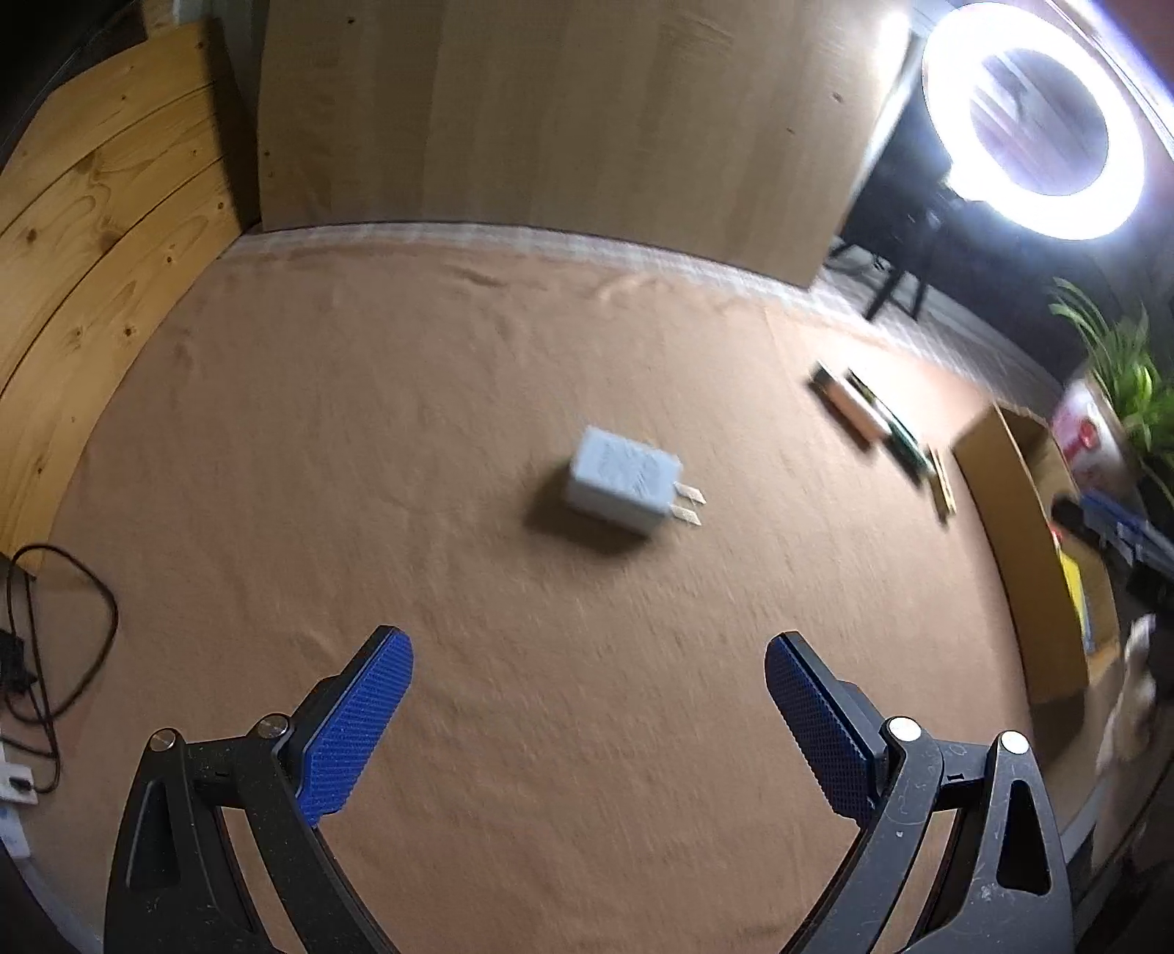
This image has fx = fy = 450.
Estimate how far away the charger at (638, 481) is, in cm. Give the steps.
Physical size ≈ 3.8 cm
Edges: (622, 526), (652, 448)
Size in the image = √((652 - 622)² + (526 - 448)²) = 84 px
Distance from the camera = focal length × physical size / size in the image = 450 × 3.8 / 84 = 20.4 cm
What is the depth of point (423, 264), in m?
0.282
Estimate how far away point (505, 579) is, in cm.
18.6
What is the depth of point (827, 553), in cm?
22.4
